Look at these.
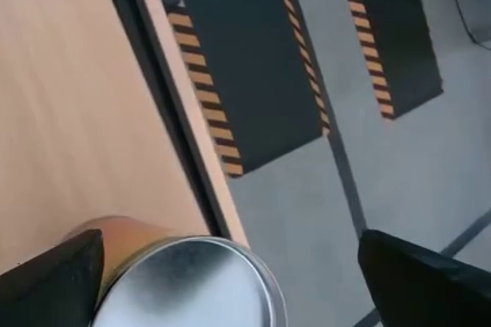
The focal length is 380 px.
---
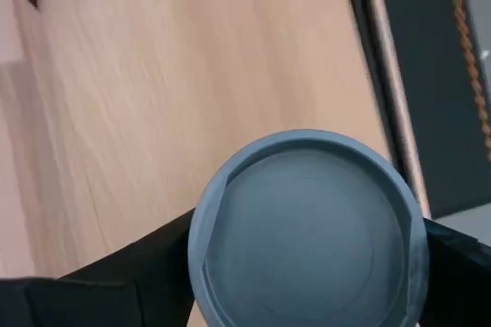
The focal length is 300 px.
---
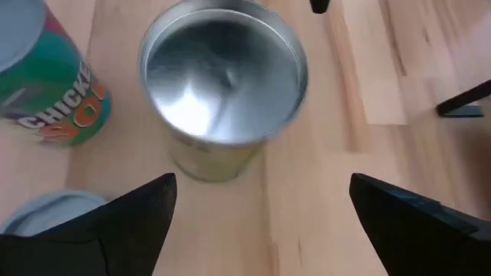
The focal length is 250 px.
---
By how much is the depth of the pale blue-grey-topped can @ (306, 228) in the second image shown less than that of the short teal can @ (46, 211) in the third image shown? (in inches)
1.7 inches
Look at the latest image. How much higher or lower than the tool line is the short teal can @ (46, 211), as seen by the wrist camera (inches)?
down by 1.0 inches
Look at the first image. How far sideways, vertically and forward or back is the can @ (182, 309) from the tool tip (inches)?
left by 0.7 inches; down by 1.3 inches; forward by 0.3 inches
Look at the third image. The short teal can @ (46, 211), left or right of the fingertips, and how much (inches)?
left by 4.5 inches
